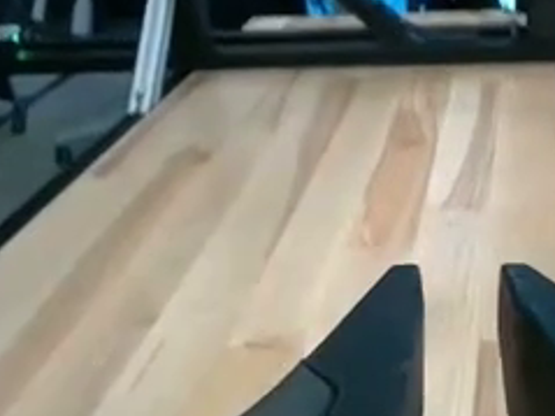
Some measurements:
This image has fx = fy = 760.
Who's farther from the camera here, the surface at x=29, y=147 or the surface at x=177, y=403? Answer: the surface at x=29, y=147
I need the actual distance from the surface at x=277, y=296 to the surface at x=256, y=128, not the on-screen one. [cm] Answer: 24.7 centimeters
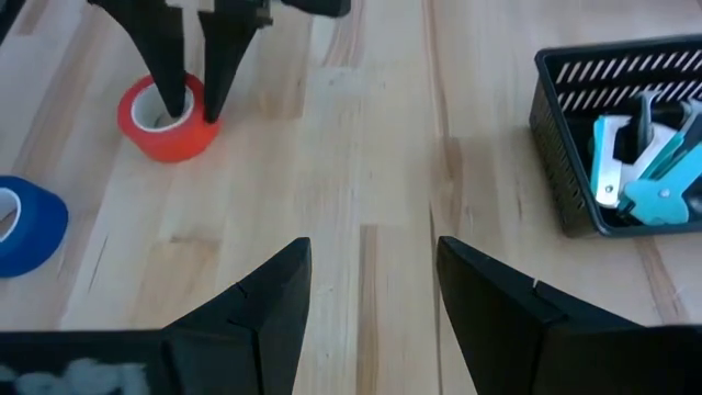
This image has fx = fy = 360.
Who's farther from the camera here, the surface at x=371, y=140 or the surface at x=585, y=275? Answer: the surface at x=371, y=140
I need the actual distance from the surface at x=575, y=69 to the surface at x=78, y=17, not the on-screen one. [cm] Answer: 40.2 centimeters
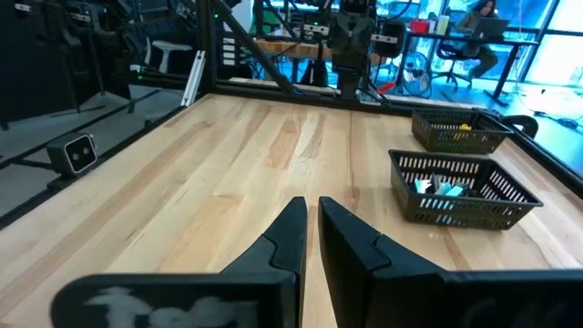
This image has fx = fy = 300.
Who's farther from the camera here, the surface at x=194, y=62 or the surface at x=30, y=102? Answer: the surface at x=30, y=102
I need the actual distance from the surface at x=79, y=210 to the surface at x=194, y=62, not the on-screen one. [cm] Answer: 48.6 centimeters
